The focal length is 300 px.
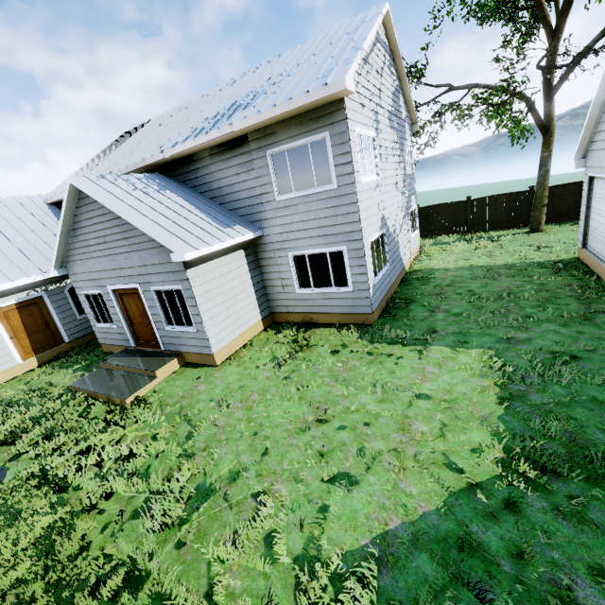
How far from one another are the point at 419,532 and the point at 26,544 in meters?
5.94

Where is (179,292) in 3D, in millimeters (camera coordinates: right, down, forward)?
(-3415, -275, 8375)

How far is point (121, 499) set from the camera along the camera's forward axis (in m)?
5.36

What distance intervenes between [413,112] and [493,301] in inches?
417

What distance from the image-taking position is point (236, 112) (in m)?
8.87

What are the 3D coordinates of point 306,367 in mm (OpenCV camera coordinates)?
(110, 1679, 7844)

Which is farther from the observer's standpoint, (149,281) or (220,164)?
(220,164)

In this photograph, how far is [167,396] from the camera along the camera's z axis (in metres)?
7.94

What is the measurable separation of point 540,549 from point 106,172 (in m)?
15.1

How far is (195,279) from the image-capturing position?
26.6ft

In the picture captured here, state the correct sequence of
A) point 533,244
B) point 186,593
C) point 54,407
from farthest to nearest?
1. point 533,244
2. point 54,407
3. point 186,593

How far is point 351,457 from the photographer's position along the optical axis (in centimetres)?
495

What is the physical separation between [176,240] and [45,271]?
26.9ft

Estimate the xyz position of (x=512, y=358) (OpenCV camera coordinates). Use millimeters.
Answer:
(4522, 1209, 6504)

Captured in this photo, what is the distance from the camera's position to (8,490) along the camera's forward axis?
604cm

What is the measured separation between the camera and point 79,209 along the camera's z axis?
29.5 ft

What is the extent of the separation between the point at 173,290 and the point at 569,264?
531 inches

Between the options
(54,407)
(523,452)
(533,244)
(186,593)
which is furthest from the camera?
(533,244)

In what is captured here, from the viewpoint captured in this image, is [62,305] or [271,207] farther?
[62,305]

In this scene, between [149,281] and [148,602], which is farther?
[149,281]

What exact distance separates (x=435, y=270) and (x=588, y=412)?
9075 millimetres

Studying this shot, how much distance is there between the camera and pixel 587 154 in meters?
10.2

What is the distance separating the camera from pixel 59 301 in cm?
1232
